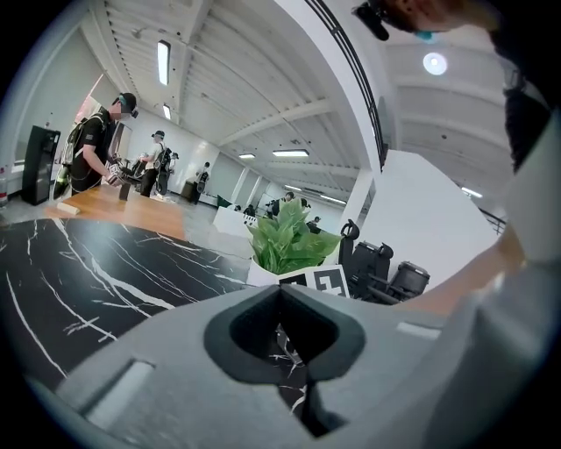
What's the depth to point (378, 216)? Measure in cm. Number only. 263
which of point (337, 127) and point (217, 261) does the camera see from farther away point (337, 127)
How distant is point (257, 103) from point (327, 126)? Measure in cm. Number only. 141
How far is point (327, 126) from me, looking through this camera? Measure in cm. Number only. 197
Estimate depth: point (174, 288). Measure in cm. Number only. 20
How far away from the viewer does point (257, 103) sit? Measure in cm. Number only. 202
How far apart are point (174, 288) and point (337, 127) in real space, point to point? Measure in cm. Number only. 269
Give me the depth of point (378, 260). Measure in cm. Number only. 136
